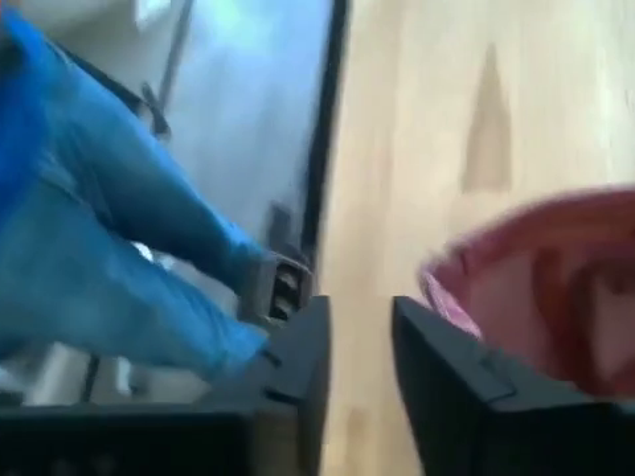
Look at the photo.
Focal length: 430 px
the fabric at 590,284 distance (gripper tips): 0.137 m
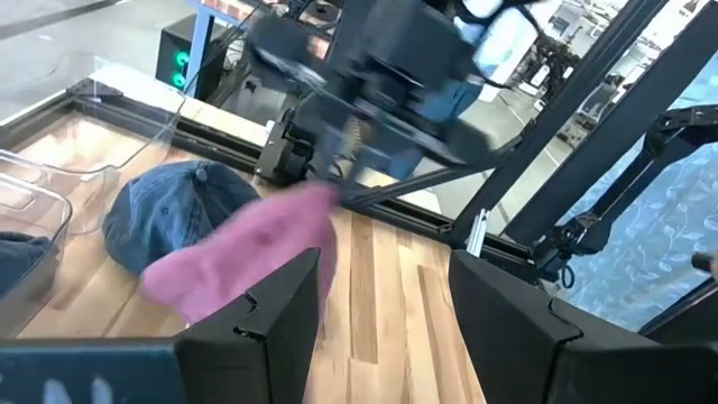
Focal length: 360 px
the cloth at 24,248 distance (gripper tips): 0.378 m
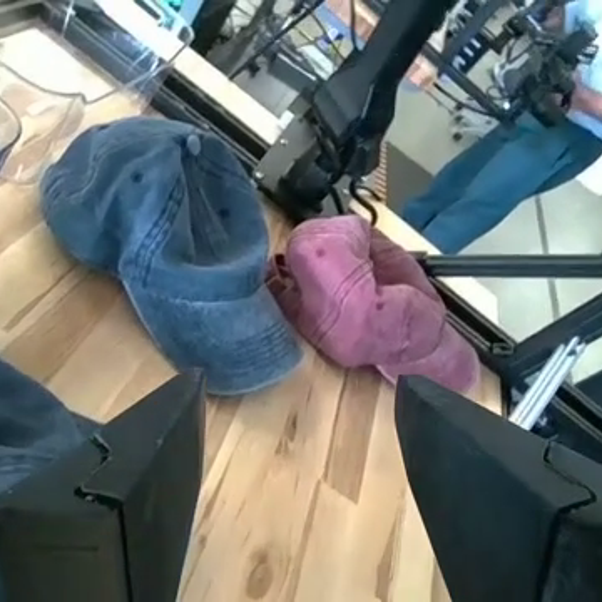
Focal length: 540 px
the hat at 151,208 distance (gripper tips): 0.327 m
